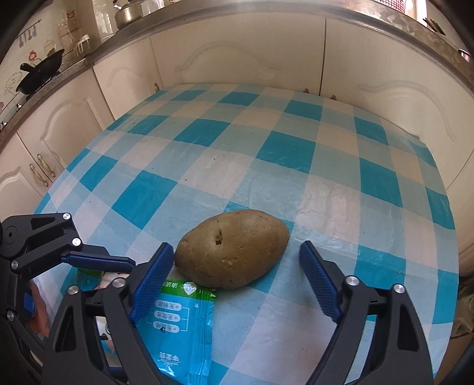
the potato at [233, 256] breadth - 4.8 centimeters
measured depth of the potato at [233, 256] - 9.9 centimeters
